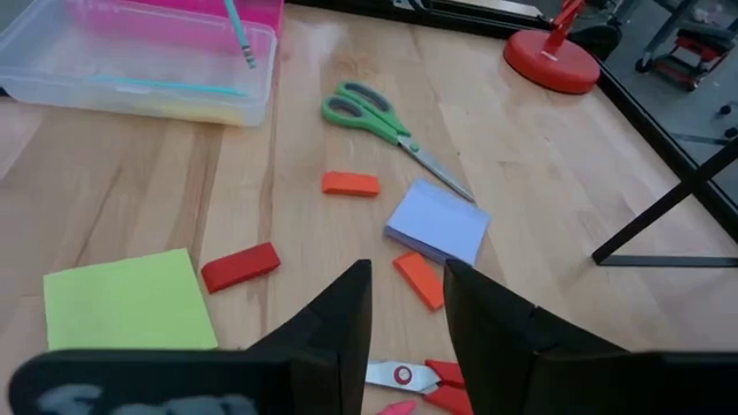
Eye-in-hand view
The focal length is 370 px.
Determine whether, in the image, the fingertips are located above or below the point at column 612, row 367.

In the image, the fingertips are above the point at column 612, row 367.

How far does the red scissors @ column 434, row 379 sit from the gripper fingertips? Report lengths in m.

I estimate 0.154 meters.

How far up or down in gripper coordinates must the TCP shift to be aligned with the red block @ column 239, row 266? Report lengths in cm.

The up/down offset of the red block @ column 239, row 266 from the tool axis, in the gripper's own frame, is 6.9 centimeters down.

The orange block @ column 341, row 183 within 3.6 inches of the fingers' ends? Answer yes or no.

no

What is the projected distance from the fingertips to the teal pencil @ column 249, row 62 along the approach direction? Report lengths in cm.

33.7 centimeters along the approach axis.

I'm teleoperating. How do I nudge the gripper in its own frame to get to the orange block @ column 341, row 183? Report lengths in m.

Measured from the fingertips in gripper coordinates, the orange block @ column 341, row 183 lies 0.035 meters to the left, 0.036 meters down and 0.215 meters forward.

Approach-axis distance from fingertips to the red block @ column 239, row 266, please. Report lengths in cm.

The red block @ column 239, row 266 is 12.8 centimeters ahead.

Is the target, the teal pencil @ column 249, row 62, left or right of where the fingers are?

Left!

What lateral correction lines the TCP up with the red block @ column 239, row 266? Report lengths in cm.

Roughly 10.0 centimeters to the left for the red block @ column 239, row 266.

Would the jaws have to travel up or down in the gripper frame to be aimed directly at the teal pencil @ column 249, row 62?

In the gripper's own frame, the vertical direction toward the teal pencil @ column 249, row 62 is up.

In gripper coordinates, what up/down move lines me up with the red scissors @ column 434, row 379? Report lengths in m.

In the tool frame, the vertical correction needed to align with the red scissors @ column 434, row 379 is 0.125 meters down.

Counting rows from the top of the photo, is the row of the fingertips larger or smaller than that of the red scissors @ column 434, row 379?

The row number is smaller for the fingertips.

